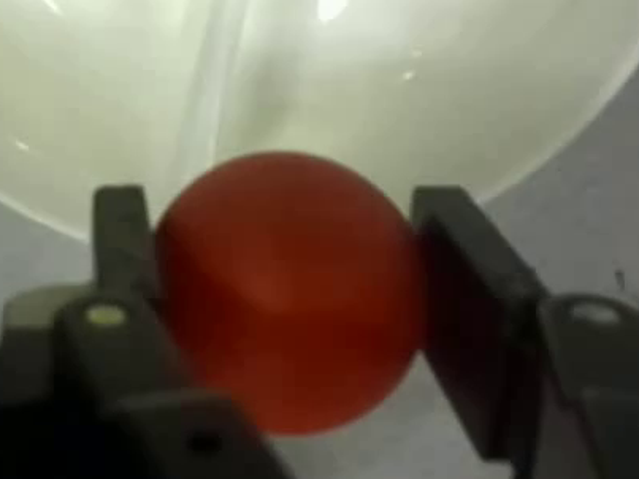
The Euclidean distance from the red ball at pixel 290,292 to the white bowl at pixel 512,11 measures 13.2 cm.
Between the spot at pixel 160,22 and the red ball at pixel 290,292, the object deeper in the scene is the spot at pixel 160,22.
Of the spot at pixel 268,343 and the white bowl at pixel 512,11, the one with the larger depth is the white bowl at pixel 512,11.
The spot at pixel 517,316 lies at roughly 14.2 cm from the camera.
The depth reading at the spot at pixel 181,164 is 25.6 cm.
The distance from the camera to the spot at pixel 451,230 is 15.9 cm.
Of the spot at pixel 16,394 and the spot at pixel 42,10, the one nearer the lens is the spot at pixel 16,394.
